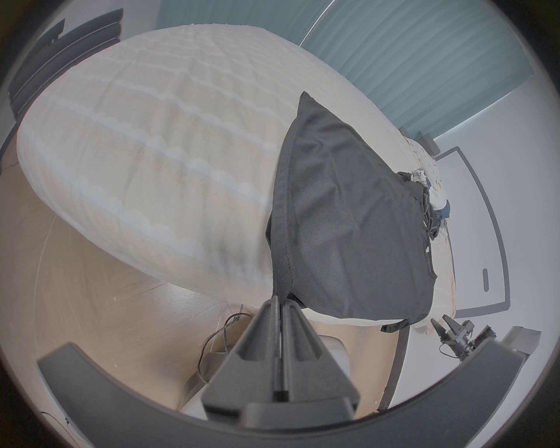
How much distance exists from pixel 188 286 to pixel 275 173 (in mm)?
159

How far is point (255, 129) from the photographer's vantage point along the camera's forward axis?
188 millimetres

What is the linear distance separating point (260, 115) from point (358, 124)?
412mm

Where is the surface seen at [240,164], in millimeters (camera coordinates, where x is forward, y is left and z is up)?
(160, 44, 67)

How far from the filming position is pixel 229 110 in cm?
17.9

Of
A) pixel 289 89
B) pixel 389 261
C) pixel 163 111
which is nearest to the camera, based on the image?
pixel 163 111

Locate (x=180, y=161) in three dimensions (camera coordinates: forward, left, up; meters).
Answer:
(0.128, 0.098, 0.063)

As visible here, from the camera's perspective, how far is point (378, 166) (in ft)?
1.129

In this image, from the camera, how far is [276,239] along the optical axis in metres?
0.122

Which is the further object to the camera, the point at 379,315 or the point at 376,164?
the point at 376,164

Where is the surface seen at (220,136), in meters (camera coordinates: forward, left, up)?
(0.159, 0.071, 0.106)

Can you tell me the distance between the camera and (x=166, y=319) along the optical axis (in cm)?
36.8

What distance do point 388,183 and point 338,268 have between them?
32.3cm

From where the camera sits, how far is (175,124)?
13.4cm

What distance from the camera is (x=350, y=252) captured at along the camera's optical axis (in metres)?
0.195

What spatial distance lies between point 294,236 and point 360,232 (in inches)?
4.86

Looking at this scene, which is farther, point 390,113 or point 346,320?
point 390,113

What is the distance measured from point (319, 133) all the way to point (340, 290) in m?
0.261

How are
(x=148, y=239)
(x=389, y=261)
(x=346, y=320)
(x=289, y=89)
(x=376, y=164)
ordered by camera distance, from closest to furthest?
(x=148, y=239)
(x=346, y=320)
(x=389, y=261)
(x=289, y=89)
(x=376, y=164)

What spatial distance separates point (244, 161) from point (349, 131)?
1.020 ft

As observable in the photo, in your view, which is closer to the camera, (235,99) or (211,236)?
(211,236)

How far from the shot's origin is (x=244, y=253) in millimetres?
137

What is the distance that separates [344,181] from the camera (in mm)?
237
